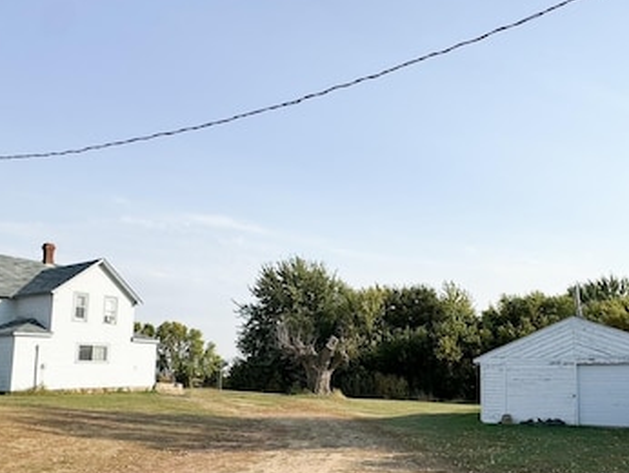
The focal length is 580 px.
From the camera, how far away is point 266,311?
4294 centimetres

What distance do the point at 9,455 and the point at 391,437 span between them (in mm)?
8510

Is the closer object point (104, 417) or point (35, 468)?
point (35, 468)

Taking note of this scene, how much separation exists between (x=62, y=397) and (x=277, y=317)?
19.1 meters

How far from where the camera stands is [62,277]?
29.1 meters

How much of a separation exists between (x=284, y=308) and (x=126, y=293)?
1373cm

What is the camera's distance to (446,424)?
1789 centimetres

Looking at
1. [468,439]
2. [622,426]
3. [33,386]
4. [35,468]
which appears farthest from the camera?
[33,386]

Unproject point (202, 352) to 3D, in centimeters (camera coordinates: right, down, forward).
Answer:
(-795, 849, 4212)

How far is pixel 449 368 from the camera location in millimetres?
36159

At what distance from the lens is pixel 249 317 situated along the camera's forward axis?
43936 millimetres

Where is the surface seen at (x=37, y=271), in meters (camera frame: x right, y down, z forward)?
(-14.53, 2.08, 32.42)

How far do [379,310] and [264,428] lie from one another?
79.5ft

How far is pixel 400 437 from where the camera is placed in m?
14.5

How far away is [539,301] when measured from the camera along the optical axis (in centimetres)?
3614

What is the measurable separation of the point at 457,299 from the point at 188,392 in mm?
18901

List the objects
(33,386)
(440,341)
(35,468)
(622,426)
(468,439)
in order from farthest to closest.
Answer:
(440,341) → (33,386) → (622,426) → (468,439) → (35,468)

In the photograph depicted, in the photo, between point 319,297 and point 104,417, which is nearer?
point 104,417

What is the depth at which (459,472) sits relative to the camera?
31.5 feet

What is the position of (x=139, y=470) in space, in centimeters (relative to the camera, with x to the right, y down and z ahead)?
(-295, 399, 975)

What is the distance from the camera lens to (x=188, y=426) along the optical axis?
645 inches

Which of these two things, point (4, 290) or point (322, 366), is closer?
point (4, 290)

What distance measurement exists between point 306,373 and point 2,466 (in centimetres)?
3032
